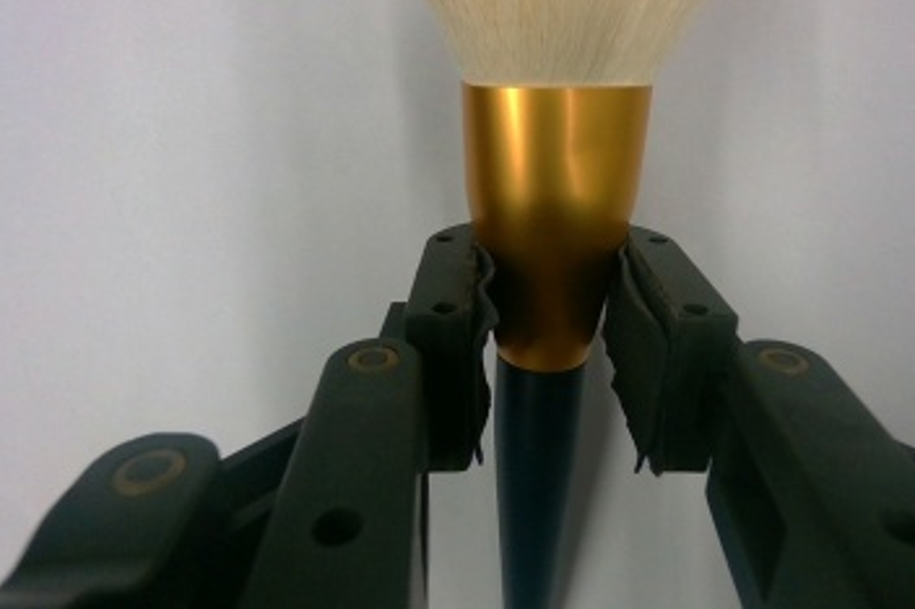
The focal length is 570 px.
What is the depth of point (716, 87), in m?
0.12
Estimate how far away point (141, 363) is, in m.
0.15
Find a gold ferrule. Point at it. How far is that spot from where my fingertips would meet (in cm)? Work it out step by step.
Where the fingertips would meet: pixel (534, 272), depth ≈ 10.8 cm
Gold ferrule: pixel (552, 139), depth ≈ 7.8 cm
Ahead = object depth - fingertip depth = 7.8 - 10.8 = -3.0 cm
Right of the fingertips ≈ 0.1 cm
Down from the fingertips ≈ -1.7 cm
Distance = sqrt(ahead^2 + right^2 + down^2) = sqrt((-3.0)^2 + 0.1^2 + (-1.7)^2) = 3.4 cm
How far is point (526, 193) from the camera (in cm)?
8.3
